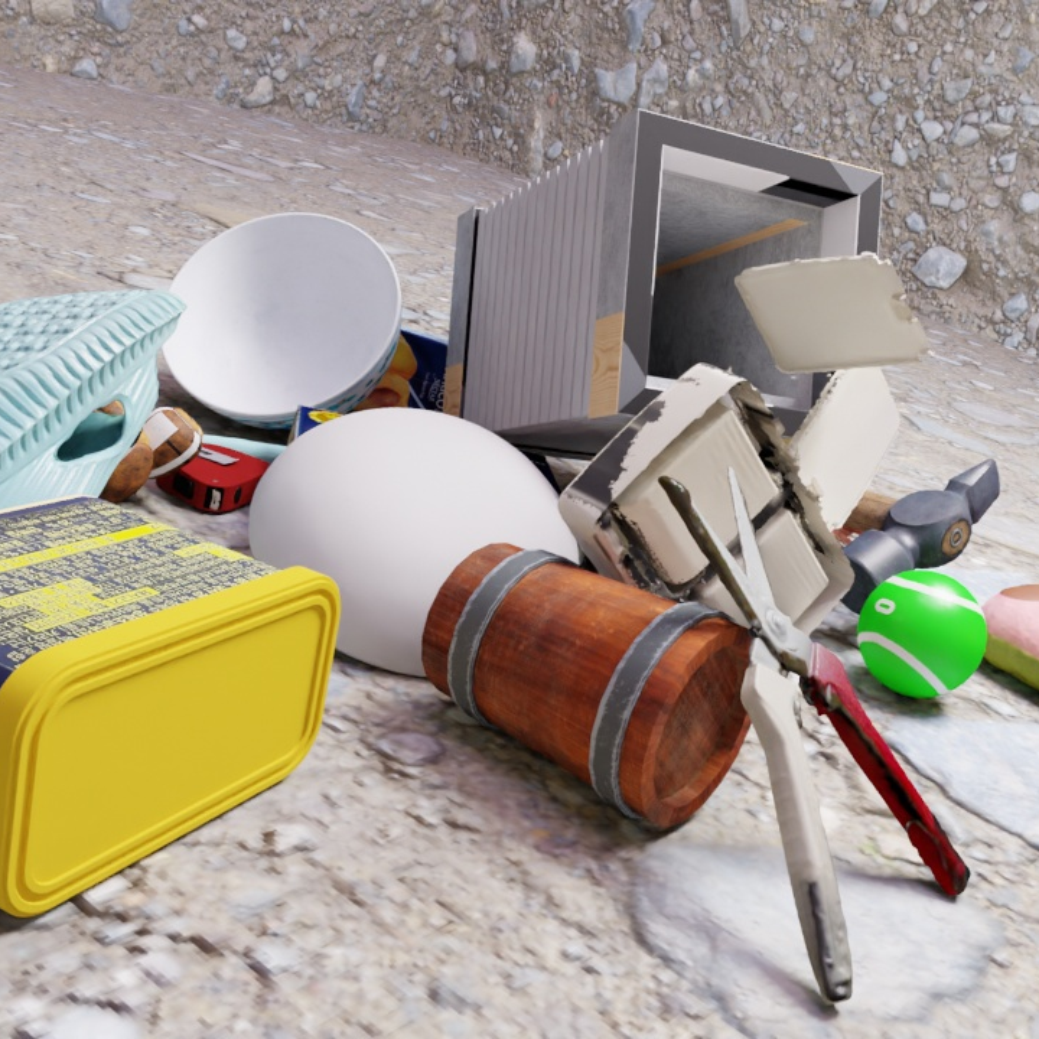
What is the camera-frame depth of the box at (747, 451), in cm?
59.6
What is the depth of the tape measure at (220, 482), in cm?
67.7
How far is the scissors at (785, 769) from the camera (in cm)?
46.8
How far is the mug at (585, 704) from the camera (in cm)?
52.4
